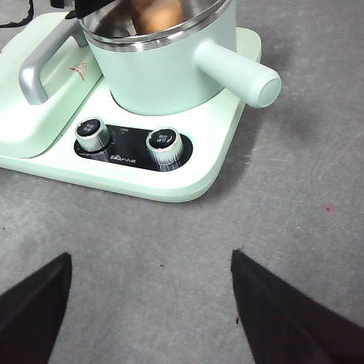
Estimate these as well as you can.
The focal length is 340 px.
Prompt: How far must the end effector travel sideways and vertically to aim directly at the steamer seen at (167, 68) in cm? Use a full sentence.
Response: The in-plane displacement between the gripper axis and the steamer seen at (167, 68) amounts to 1.6 centimetres to the right and 5.4 centimetres up.

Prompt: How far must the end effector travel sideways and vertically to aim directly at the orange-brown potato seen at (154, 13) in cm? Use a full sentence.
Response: The in-plane displacement between the gripper axis and the orange-brown potato seen at (154, 13) amounts to 0.5 centimetres to the right and 10.4 centimetres up.

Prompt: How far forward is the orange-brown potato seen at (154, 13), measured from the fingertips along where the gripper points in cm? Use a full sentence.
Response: Moving straight along its axis, the tool tip reaches the level of the orange-brown potato seen at (154, 13) after 27.8 centimetres.

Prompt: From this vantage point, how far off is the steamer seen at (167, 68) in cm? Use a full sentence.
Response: From where the picture was taken, the steamer seen at (167, 68) is about 32.3 centimetres away.

